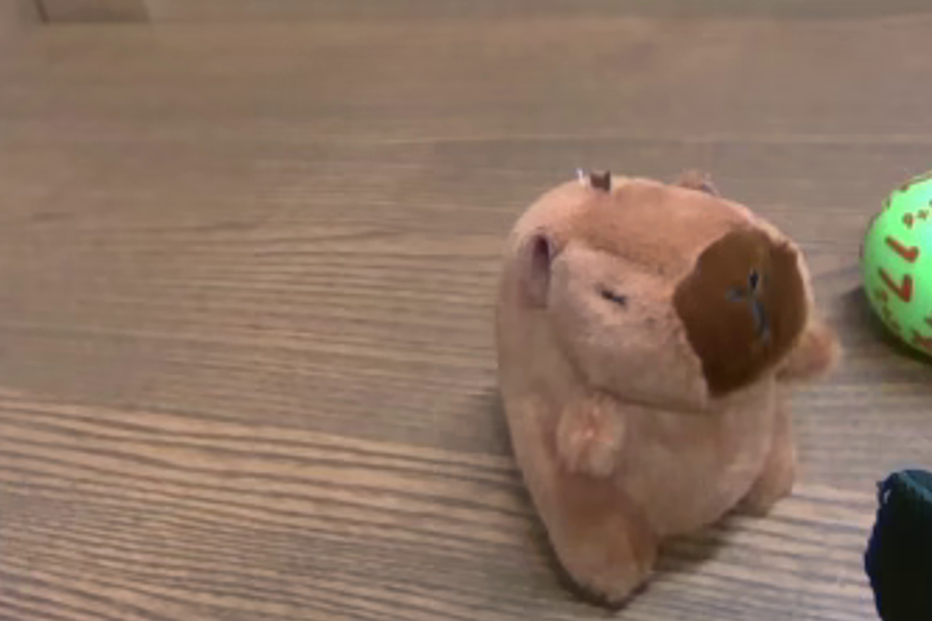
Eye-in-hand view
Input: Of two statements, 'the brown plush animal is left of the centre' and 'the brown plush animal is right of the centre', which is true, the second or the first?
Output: the second
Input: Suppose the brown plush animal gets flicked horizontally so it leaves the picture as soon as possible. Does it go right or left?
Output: right
